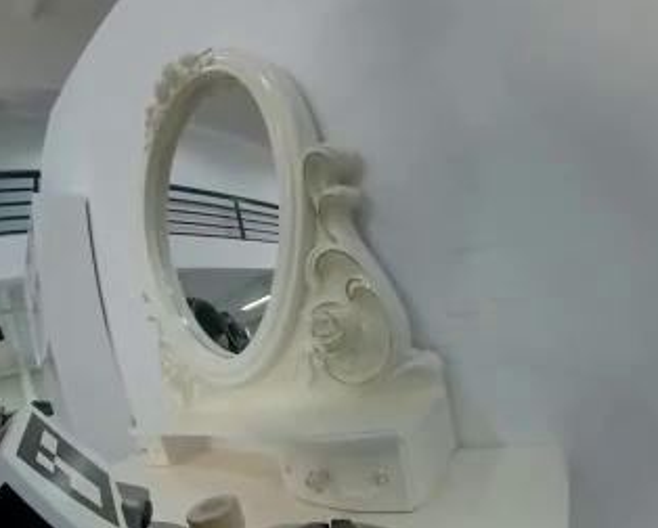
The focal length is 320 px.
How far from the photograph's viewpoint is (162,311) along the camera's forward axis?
2.260 feet

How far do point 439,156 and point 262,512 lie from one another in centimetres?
46.4

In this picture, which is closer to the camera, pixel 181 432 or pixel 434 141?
pixel 434 141

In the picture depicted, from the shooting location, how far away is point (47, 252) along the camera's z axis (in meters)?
1.120

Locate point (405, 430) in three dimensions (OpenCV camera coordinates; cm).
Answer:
(6.7, 13.8, 23.8)

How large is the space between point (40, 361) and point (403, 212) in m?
2.138

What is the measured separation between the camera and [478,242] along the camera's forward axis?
0.337 m

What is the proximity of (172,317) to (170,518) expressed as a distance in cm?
45.6

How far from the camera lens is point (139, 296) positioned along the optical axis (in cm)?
95.0

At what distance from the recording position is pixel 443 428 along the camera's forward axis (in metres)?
0.300

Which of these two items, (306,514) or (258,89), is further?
(258,89)

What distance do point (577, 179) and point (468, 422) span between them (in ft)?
0.947

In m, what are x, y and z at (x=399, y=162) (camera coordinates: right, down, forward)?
(0.085, -0.127, 0.400)

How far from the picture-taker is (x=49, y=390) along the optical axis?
139.6 centimetres

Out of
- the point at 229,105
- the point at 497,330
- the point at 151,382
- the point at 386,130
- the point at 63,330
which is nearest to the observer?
the point at 497,330

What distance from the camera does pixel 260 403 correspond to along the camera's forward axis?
0.487m

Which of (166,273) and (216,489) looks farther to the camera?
(166,273)

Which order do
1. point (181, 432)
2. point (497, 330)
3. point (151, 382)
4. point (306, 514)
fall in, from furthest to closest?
point (151, 382) > point (181, 432) > point (497, 330) > point (306, 514)

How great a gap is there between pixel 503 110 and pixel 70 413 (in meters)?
1.505

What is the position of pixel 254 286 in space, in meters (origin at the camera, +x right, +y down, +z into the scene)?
(-0.133, 0.036, 0.569)

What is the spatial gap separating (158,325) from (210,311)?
165 mm

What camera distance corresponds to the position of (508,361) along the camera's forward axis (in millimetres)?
305

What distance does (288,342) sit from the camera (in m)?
0.448
